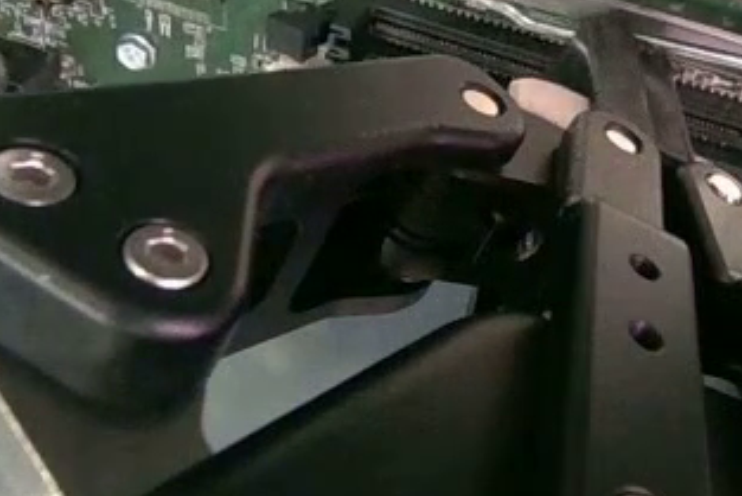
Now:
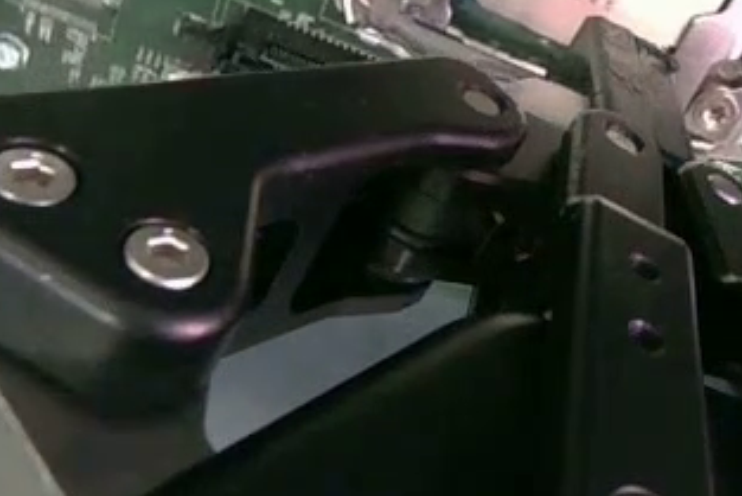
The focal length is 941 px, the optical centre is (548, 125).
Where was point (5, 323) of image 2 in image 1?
on the gripper
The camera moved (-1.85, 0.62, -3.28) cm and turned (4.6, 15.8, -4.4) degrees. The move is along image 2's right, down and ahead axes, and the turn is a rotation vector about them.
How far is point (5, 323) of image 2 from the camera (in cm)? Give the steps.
In image 1: it moves with the camera, so can't triangulate
Depth ≈ 6.7 cm
